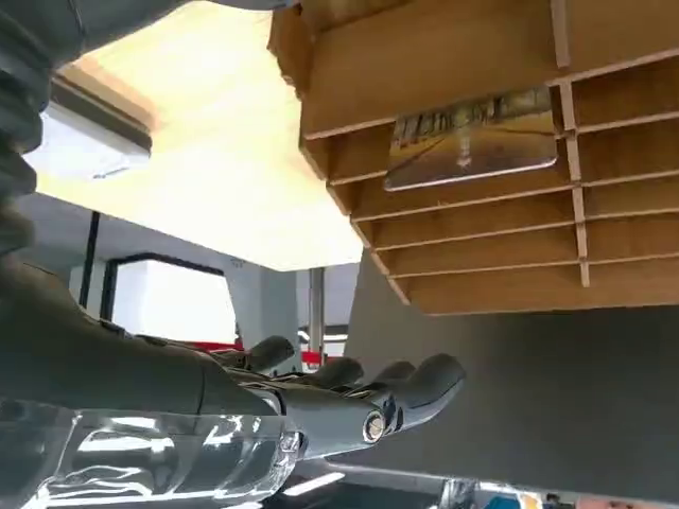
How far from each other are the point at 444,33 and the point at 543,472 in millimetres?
241

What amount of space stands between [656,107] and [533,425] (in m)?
0.196

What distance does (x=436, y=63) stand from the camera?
0.171 meters

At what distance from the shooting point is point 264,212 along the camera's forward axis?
1.675ft

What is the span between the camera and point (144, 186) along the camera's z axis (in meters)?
0.446

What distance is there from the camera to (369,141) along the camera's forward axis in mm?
210

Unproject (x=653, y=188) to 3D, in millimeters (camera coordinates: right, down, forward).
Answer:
(130, -28, 188)

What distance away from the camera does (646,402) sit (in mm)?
254

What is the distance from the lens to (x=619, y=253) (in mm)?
211

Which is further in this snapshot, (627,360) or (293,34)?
(627,360)

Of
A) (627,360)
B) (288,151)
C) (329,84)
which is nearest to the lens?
(329,84)

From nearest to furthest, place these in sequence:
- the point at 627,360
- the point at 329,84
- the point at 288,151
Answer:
the point at 329,84 < the point at 627,360 < the point at 288,151

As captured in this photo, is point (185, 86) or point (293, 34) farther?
point (185, 86)

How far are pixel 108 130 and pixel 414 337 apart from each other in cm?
25.5

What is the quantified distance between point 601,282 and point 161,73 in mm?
280

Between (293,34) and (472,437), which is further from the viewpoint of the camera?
(472,437)

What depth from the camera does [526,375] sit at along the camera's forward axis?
0.289 m

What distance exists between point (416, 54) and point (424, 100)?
0.021m

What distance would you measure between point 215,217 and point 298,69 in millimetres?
360

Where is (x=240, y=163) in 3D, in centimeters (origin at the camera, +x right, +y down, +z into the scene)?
(-8.5, -7.8, 39.6)

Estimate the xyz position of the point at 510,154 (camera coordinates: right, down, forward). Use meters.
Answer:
(0.053, -0.031, 0.141)

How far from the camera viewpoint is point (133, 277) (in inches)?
133.20

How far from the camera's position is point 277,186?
0.437 meters
